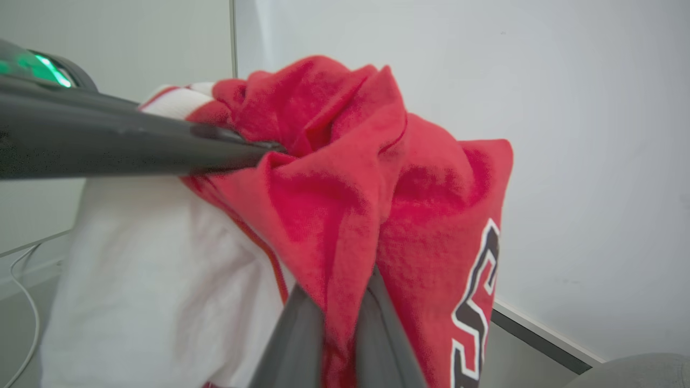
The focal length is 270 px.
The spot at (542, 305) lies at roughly 54 centimetres from the camera.
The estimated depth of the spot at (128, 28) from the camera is 45 centimetres.
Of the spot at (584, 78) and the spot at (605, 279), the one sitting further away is the spot at (605, 279).
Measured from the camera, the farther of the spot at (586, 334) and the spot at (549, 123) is the spot at (586, 334).
